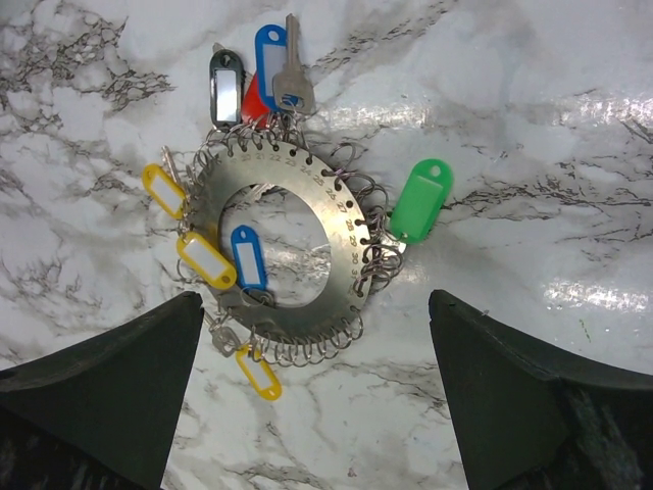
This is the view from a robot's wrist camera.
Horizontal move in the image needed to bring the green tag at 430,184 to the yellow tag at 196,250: left.
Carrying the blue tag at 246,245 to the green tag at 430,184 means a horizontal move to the right in the frame.
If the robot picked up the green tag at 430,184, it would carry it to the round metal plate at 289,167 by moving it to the left in the frame.
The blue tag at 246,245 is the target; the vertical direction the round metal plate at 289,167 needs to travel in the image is down.
